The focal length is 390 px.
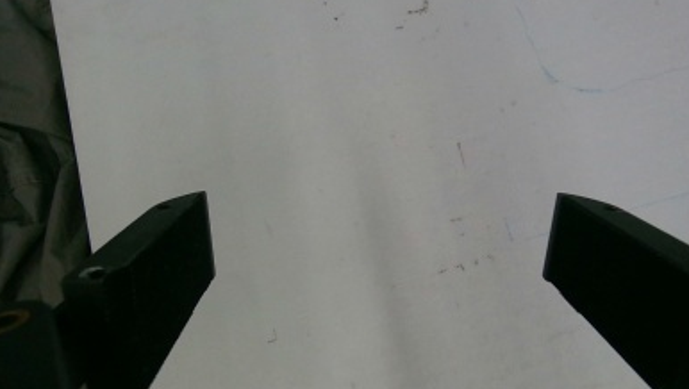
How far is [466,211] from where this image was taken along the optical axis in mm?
230

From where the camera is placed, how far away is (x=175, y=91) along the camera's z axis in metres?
0.251

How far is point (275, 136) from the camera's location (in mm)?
243

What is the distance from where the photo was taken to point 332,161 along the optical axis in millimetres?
239

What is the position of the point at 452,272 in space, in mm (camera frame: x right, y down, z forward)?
(63, 45, 227)

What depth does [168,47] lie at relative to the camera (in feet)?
0.837

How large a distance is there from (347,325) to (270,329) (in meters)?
0.046

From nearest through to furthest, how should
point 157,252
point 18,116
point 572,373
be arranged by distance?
point 157,252 → point 572,373 → point 18,116

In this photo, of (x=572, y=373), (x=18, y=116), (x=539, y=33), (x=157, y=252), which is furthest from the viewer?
(x=18, y=116)

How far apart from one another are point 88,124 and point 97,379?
241 mm

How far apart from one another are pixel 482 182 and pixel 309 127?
11.0 cm

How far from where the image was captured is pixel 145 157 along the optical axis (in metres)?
0.248

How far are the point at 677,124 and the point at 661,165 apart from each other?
0.089 feet

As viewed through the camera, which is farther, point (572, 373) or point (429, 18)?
point (429, 18)

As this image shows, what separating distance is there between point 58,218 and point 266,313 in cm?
26.5

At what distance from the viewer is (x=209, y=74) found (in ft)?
0.823

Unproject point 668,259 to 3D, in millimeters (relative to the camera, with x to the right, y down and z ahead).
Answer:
(55, 11, 66)

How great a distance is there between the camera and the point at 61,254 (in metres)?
0.356

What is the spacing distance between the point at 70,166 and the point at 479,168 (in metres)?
0.382

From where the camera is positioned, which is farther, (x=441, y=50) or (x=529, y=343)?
(x=441, y=50)

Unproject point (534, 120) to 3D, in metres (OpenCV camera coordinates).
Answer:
(0.115, -0.045, 0.234)

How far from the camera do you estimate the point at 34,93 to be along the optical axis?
1.196 feet
